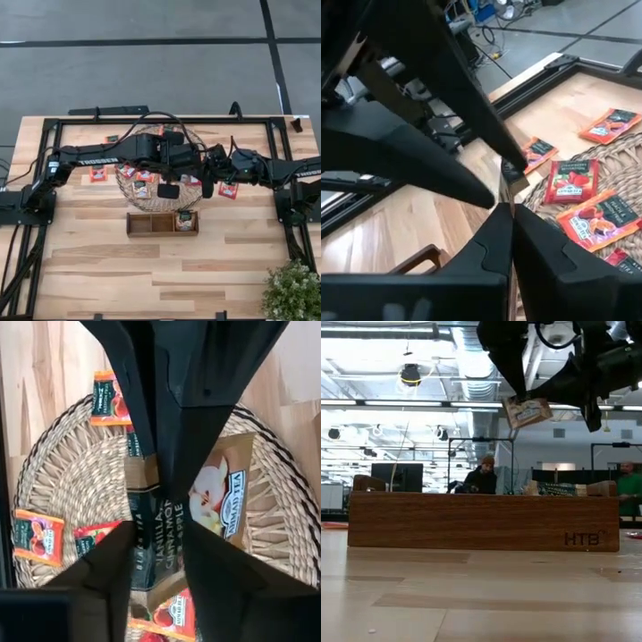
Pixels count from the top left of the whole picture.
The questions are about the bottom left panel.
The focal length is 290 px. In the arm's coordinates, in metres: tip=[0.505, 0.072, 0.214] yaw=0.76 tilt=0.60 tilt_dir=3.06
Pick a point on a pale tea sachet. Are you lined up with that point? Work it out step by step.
Pale tea sachet: pixel (202, 512)
Spot straight below the gripper: (159, 534)
Gap right in the image: about 0.013 m
Gap up in the image: about 0.008 m
Image right, in the arm's axes = (cos(yaw), sin(yaw)) = (cos(0.76), sin(0.76)) = (0.725, 0.689)
Image up, in the arm's axes = (-sin(yaw), cos(yaw)) = (-0.689, 0.725)
Move = gap right * image right + gap up * image up = 0.013 * (0.725, 0.689) + 0.008 * (-0.689, 0.725) = (0.004, 0.015) m
New position = tip + move = (0.505, 0.072) + (0.004, 0.015) = (0.509, 0.087) m
Length of the move = sqrt(0.004^2 + 0.015^2) = 0.016 m
Lined up (within 0.02 m)? 0.016 < 0.02, so yes
